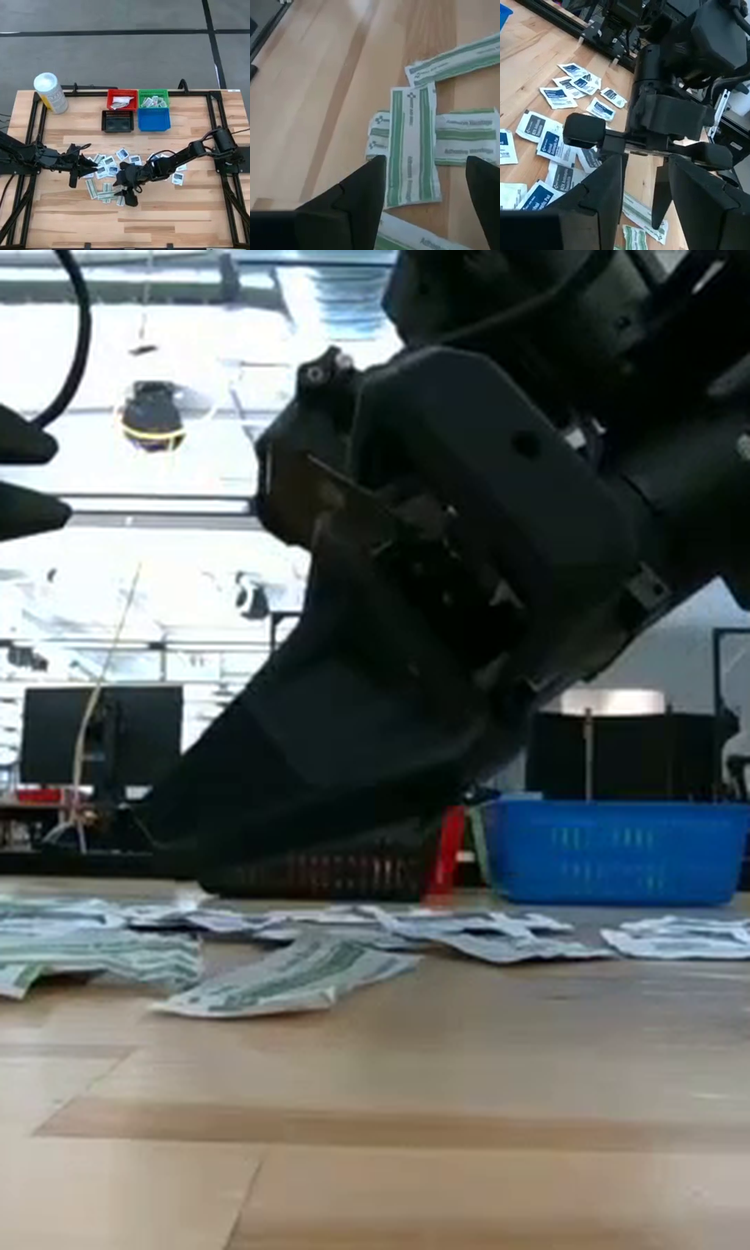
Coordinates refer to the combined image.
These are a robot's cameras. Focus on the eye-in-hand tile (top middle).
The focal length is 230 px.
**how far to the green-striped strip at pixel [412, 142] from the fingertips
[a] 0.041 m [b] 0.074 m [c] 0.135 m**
a

